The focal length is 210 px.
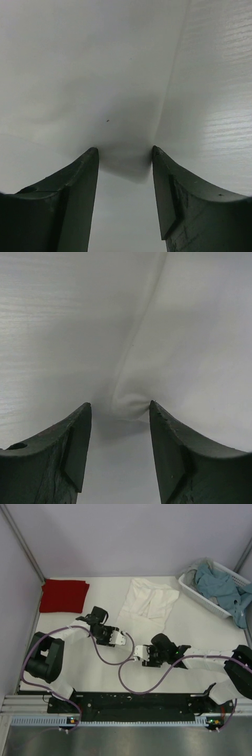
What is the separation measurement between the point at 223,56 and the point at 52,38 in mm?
115

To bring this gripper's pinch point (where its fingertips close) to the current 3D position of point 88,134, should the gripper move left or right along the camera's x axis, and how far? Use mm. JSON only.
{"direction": "left", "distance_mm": 30}

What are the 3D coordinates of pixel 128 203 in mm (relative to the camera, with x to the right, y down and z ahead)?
(3, 72, 189)

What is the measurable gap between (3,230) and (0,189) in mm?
238

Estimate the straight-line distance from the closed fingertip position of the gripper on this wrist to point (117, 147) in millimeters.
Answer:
18

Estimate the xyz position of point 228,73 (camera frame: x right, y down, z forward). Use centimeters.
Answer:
(6.1, -3.1, 12.3)

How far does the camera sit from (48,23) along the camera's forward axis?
14.1cm

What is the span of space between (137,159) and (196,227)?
0.11 m

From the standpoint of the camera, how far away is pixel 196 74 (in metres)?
0.13

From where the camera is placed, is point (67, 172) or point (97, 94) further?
point (97, 94)

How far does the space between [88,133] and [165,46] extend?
8.9cm

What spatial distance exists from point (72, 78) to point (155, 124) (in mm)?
70

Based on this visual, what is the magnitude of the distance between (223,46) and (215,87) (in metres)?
0.02

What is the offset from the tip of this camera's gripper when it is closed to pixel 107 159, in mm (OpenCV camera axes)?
(-15, 9, 25)

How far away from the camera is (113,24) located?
129 millimetres

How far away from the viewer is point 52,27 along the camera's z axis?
0.14m

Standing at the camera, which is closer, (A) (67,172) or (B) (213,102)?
(A) (67,172)

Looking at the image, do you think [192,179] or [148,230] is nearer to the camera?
[192,179]

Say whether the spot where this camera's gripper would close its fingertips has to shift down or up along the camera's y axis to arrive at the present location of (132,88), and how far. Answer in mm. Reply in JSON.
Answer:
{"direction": "up", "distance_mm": 46}

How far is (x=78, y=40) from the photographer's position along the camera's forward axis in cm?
14.0

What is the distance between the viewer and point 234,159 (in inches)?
5.64

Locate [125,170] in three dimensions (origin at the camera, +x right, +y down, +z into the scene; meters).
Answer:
(-0.001, 0.038, 0.174)

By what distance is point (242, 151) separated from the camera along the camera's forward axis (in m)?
0.14

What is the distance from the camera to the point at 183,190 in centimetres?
7.3

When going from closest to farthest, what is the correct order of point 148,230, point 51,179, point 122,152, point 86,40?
point 51,179 < point 86,40 < point 122,152 < point 148,230

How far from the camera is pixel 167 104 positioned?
141 mm

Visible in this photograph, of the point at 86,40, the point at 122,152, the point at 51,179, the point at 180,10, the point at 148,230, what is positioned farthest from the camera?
the point at 148,230
